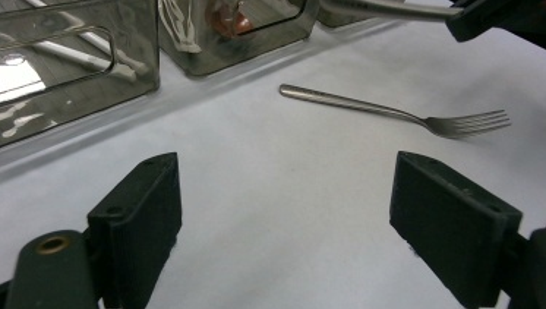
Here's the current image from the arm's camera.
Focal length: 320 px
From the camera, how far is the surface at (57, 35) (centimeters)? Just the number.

15.6

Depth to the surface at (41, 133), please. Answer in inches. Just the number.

7.4

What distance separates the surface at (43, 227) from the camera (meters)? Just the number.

0.157

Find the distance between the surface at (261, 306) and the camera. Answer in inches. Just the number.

6.3

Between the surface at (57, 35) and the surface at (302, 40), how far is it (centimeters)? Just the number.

22.6

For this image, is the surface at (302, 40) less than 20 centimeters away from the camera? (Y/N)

N

